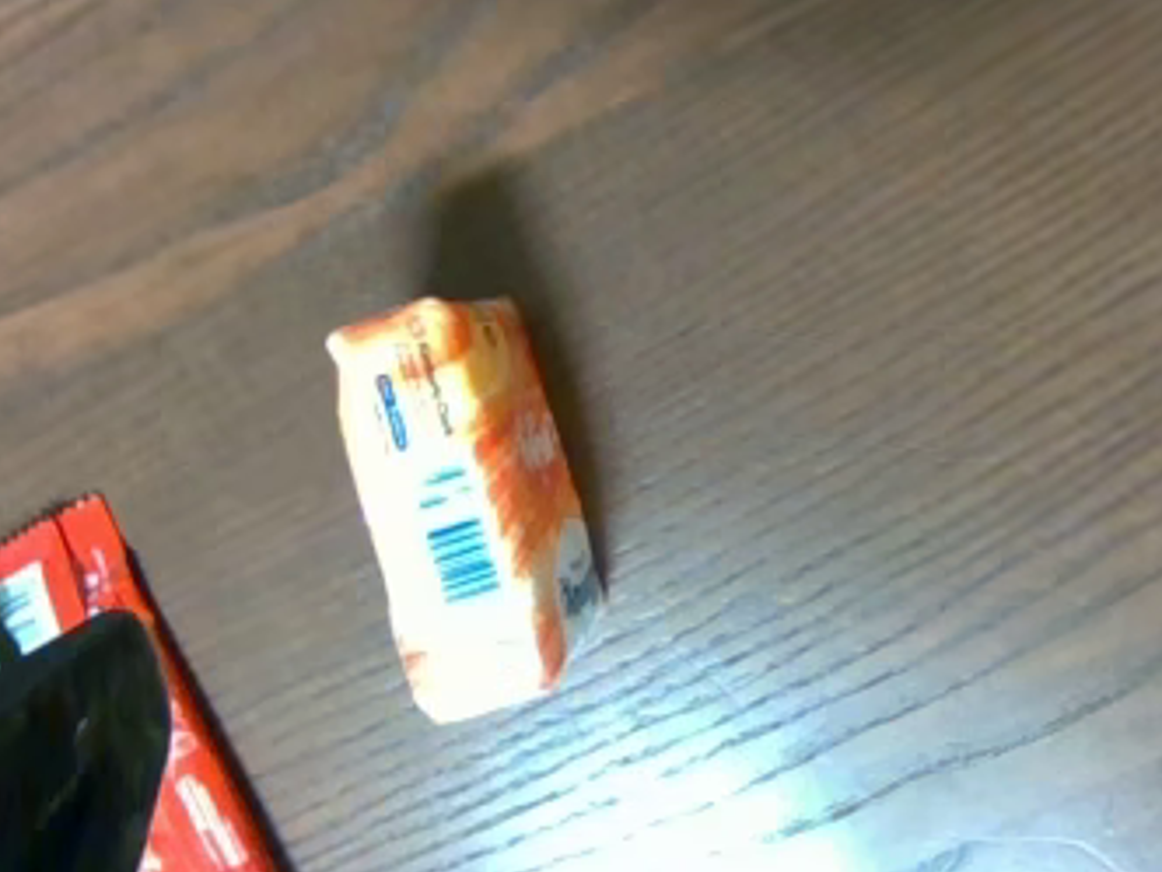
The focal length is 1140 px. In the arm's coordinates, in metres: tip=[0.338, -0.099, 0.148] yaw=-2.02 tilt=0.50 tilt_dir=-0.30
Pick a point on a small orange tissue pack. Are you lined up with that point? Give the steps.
Small orange tissue pack: at (467, 495)
Going straight down, the gripper lands at: (771, 481)
Error right in the picture ~ -0.053 m
Error up in the picture ~ 0.002 m
Picture right, in the arm's axes = (cos(yaw), sin(yaw)) = (cos(-2.02), sin(-2.02)) = (-0.434, -0.901)
Picture up, in the arm's axes = (-sin(yaw), cos(yaw)) = (0.901, -0.434)
Move = error right * picture right + error up * picture up = -0.053 * (-0.434, -0.901) + 0.002 * (0.901, -0.434) = (0.025, 0.047) m
Goal = tip + move = (0.338, -0.099) + (0.025, 0.047) = (0.363, -0.052) m
Length of the move = sqrt(0.025**2 + 0.047**2) = 0.053 m
Lined up (within 0.02 m)? 0.053 >= 0.02, so no
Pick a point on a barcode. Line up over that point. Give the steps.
Barcode: at (15, 597)
Going straight down, the gripper lands at: (771, 481)
Error right in the picture ~ -0.177 m
Error up in the picture ~ -0.030 m
Picture right, in the arm's axes = (cos(yaw), sin(yaw)) = (cos(-2.02), sin(-2.02)) = (-0.434, -0.901)
Picture up, in the arm's axes = (-sin(yaw), cos(yaw)) = (0.901, -0.434)
Move = error right * picture right + error up * picture up = -0.177 * (-0.434, -0.901) + (-0.030) * (0.901, -0.434) = (0.050, 0.172) m
Goal = tip + move = (0.338, -0.099) + (0.050, 0.172) = (0.388, 0.073) m
Length of the move = sqrt(0.050**2 + 0.172**2) = 0.179 m
Lined up before moving (within 0.02 m)? 0.179 >= 0.02, so no
